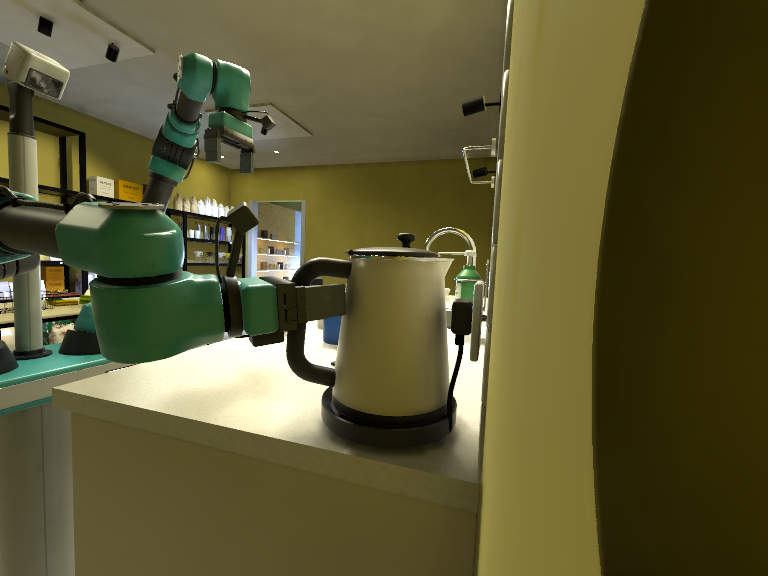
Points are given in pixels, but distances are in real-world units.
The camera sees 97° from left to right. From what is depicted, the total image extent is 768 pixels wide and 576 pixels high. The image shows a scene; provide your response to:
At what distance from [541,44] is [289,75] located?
10.810ft

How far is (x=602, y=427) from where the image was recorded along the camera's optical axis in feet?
1.191

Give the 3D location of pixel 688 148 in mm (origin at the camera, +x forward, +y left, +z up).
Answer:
(235, -210, 96)

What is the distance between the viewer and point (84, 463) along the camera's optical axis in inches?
19.66

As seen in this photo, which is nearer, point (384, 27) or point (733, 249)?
point (733, 249)

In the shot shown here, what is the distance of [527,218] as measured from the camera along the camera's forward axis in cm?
5.3

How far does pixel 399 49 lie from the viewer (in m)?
2.366

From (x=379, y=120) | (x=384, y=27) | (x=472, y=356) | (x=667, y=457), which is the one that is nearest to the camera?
(x=667, y=457)

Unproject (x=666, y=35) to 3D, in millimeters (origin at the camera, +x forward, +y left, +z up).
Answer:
(278, -231, 206)

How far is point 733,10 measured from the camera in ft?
0.648

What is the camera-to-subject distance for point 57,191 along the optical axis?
325.7 centimetres

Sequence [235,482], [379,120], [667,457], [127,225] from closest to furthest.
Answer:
[667,457] → [127,225] → [235,482] → [379,120]

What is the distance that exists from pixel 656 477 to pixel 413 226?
4824 mm

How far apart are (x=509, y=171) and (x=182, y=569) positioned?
615 mm

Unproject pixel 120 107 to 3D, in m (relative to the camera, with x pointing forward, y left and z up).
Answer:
(3.526, 2.729, 1.869)

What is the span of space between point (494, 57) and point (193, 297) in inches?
110.82

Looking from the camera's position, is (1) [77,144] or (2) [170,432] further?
(1) [77,144]

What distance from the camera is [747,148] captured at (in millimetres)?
179

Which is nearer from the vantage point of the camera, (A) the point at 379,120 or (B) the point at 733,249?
(B) the point at 733,249

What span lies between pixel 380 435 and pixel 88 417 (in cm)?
43.9

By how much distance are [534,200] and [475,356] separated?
335mm

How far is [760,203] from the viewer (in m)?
0.168

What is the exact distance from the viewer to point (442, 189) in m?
4.801
